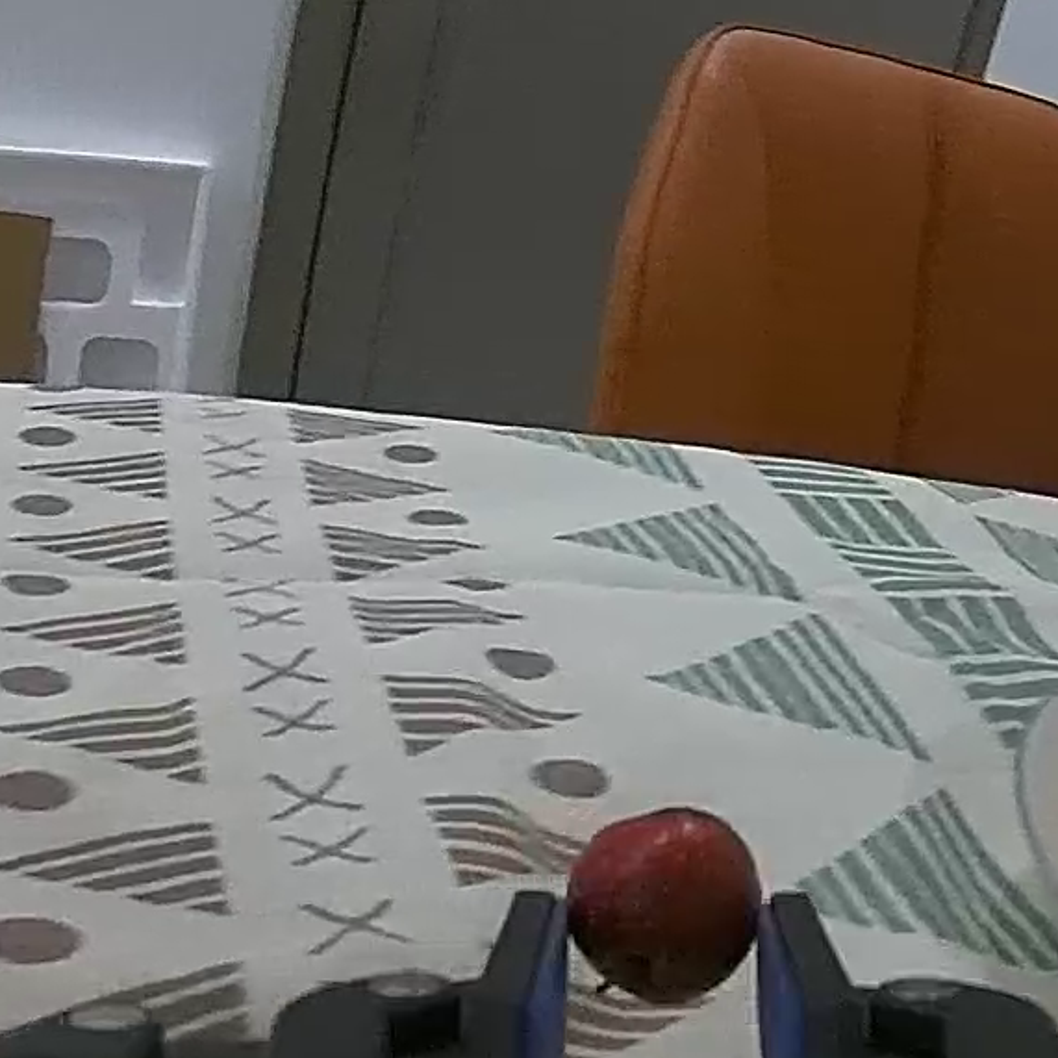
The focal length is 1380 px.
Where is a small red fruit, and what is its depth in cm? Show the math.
Location: (666, 925)
Opposite edges: (636, 815), (696, 998)
Size in the image = sqrt((696 - 636)^2 + (998 - 815)^2) = 193 px
Actual size ≈ 2.2 cm
Distance = focal length * actual size / size in the image = 1380 * 2.2 / 193 = 15.7 cm
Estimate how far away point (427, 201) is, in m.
1.626
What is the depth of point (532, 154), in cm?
163.5
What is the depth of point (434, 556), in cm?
40.6
